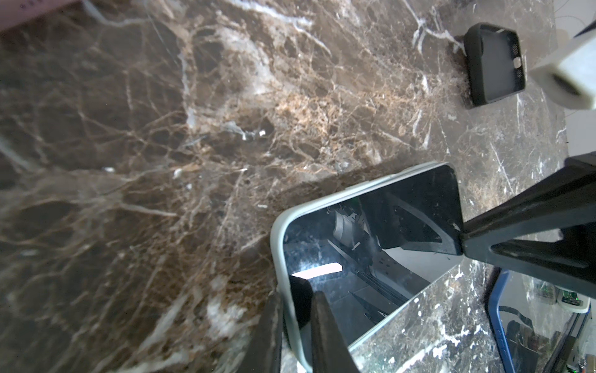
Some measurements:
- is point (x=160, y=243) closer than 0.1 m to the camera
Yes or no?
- Yes.
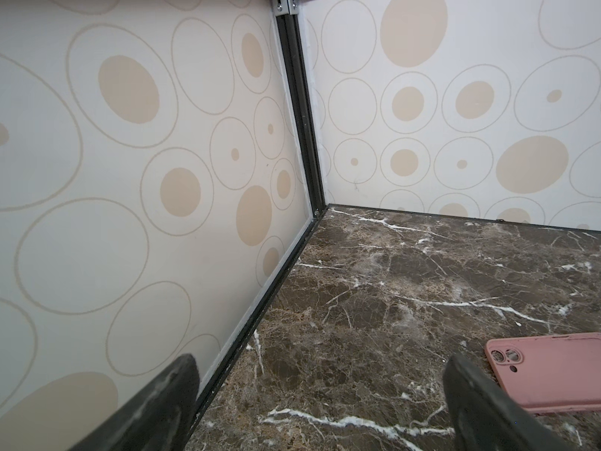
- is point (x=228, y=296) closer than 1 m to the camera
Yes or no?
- Yes.
